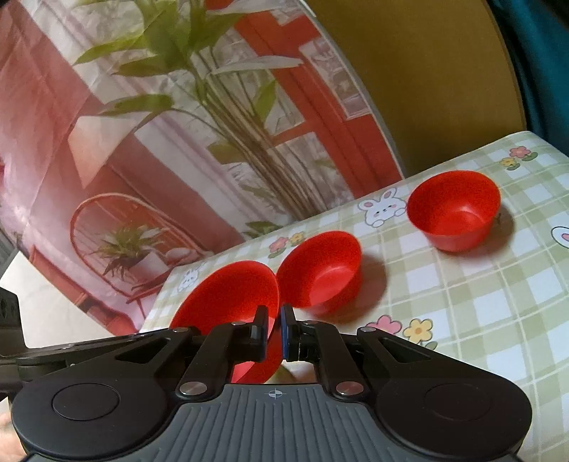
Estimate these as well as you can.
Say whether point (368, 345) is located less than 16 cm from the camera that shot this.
yes
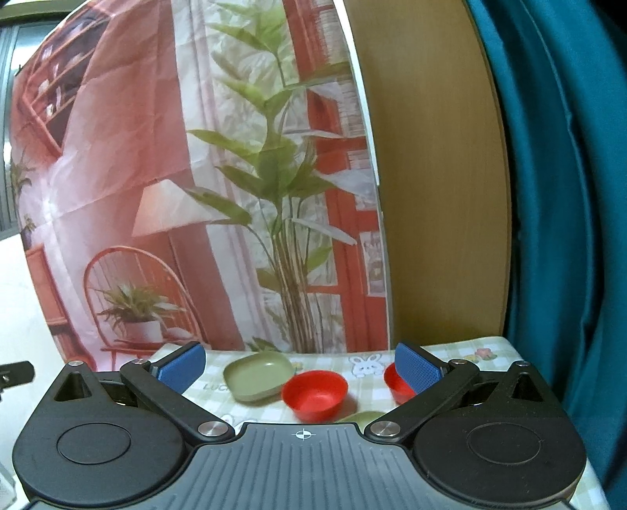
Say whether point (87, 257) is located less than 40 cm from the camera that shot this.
no
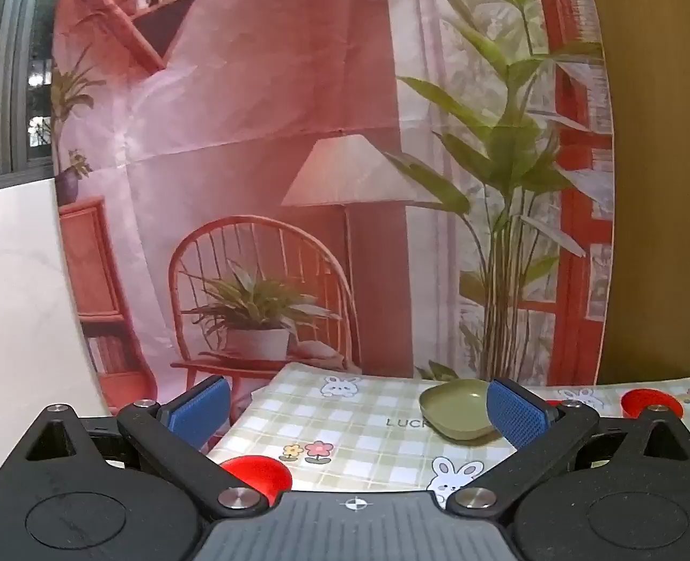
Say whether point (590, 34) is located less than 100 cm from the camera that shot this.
yes
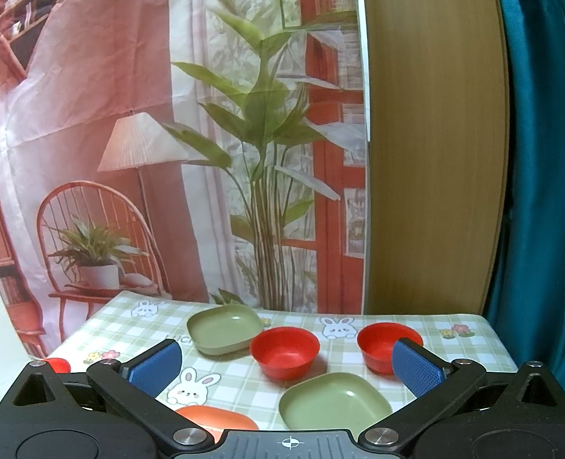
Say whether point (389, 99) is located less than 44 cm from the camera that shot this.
no
